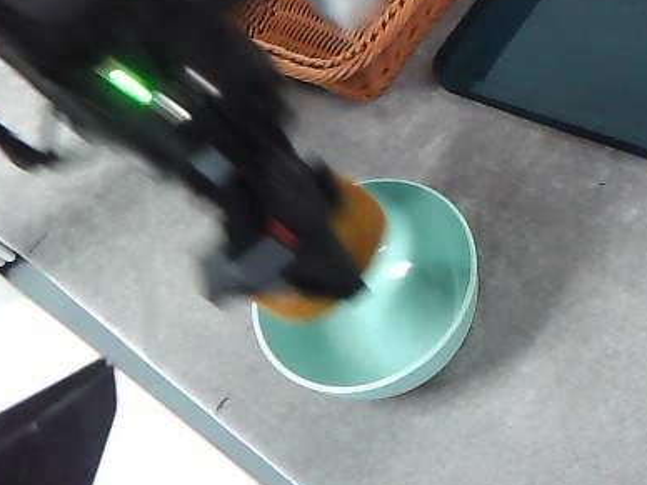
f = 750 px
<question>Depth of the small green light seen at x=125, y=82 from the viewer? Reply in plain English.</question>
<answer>Looks like 24.2 centimetres.</answer>
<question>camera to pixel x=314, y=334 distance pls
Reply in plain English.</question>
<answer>41.4 centimetres from the camera.</answer>
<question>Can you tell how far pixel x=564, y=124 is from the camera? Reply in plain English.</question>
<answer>I'd say 43.7 centimetres.</answer>
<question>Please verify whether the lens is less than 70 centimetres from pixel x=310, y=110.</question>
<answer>yes</answer>
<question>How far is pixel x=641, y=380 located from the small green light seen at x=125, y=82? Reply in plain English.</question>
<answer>Around 26.8 centimetres, point to point.</answer>
